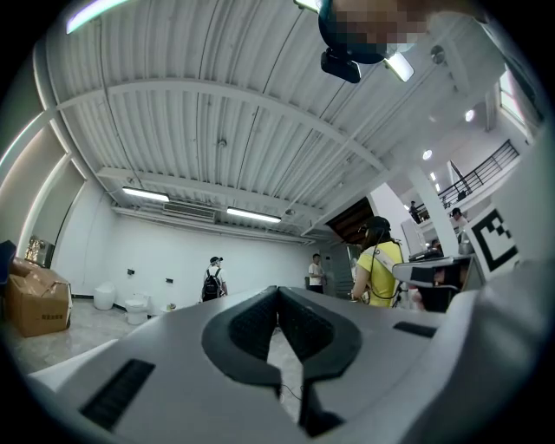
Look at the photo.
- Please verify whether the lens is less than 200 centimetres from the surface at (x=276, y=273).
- no
